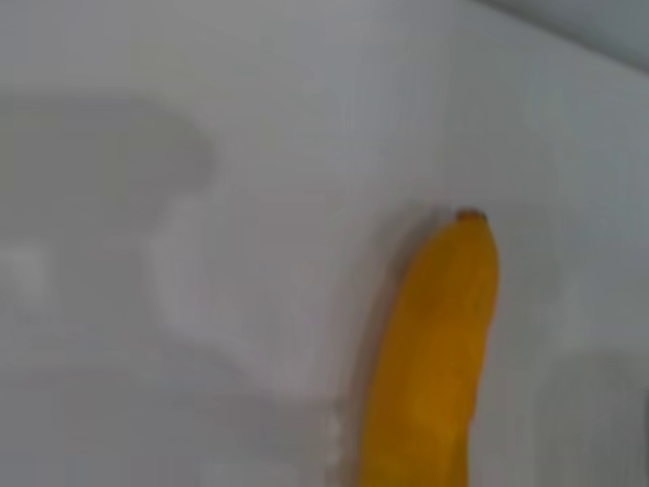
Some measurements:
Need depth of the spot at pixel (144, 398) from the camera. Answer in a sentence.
I'd say 23.3 centimeters.
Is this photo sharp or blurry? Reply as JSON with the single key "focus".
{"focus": "blurry"}
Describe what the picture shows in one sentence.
A blurry close view of a yellow-orange banana lying on a plain pale grey surface with soft shadows, partly cut off by the bottom of the frame.
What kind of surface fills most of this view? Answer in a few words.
A plain, pale grey or white surface
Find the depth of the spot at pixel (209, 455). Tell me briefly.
Somewhere near 24.0 centimeters.
